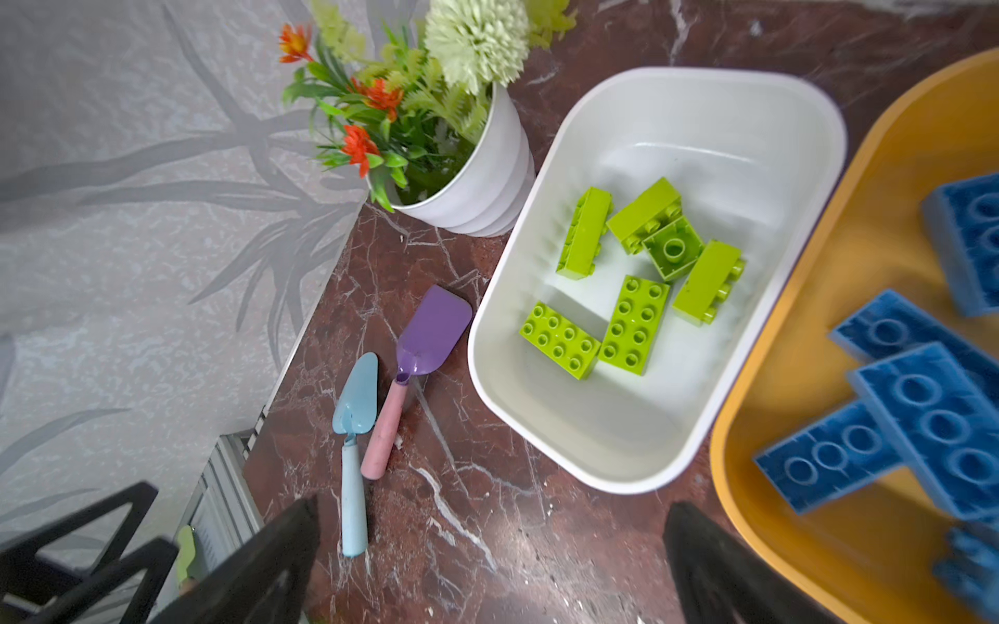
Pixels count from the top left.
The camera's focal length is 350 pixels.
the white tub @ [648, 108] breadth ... 0.163 m
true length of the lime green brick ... 0.063 m
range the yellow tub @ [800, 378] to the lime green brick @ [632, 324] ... 0.100 m
